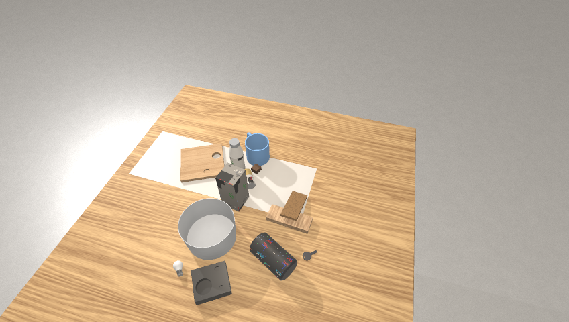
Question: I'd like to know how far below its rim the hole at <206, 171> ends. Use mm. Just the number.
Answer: 3

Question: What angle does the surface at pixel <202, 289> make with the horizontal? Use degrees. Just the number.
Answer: 0

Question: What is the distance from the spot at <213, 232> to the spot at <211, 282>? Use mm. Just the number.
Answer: 145

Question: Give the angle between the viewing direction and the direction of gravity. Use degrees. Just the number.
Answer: 40

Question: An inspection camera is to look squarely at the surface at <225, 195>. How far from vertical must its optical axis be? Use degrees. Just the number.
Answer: 90

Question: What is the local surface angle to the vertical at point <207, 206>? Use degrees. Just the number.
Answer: 3

